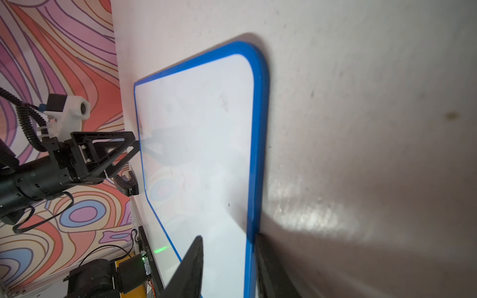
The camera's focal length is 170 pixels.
Forward distance along the tool axis, fingertips to the blue-rimmed whiteboard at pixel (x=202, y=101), in centimeters? Return JSON. Answer: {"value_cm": 5.8}
How far must I translate sideways so my jaws align with the blue-rimmed whiteboard, in centimeters? Return JSON. Count right as positive. Answer: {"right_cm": -2.1}
How far above or below the gripper's pointing line does the blue-rimmed whiteboard sit in the in-hand camera, in centimeters? Return JSON. Count down as positive. Answer: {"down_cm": -6.3}
